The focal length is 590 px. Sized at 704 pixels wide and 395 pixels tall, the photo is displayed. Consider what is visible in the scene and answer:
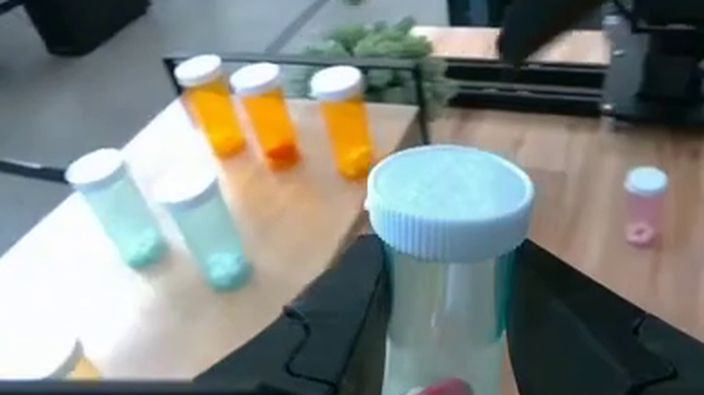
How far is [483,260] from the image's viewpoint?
9.3 cm

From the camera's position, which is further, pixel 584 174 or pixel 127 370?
pixel 584 174

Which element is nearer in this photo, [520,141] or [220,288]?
[220,288]

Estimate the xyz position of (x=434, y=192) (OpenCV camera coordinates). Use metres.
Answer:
(0.014, -0.001, 0.097)

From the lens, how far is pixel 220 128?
14.93 inches

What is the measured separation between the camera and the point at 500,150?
0.567 meters

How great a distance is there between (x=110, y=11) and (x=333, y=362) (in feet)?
11.566

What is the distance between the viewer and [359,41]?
50.6 cm

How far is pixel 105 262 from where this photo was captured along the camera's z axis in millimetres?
336

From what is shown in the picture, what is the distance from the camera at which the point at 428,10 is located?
273.0cm

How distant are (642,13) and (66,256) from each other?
47.7cm

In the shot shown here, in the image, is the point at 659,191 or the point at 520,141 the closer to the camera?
the point at 659,191

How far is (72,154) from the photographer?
2.383 metres

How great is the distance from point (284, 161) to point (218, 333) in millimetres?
124

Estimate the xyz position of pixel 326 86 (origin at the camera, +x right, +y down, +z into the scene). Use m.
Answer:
(-0.013, -0.058, 0.310)

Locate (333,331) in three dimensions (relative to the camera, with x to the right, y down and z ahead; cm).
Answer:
(-0.2, 1.6, 7.1)

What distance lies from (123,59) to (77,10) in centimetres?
36.5

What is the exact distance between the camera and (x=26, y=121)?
2.675 m

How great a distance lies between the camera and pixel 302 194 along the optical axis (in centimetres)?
34.4

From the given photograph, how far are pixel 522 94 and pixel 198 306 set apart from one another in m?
0.423

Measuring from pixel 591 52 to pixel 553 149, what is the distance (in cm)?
17.6

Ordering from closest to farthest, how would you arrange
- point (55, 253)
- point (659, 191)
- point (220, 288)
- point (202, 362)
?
point (202, 362) → point (220, 288) → point (55, 253) → point (659, 191)

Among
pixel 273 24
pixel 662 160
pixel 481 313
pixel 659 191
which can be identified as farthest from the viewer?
pixel 273 24
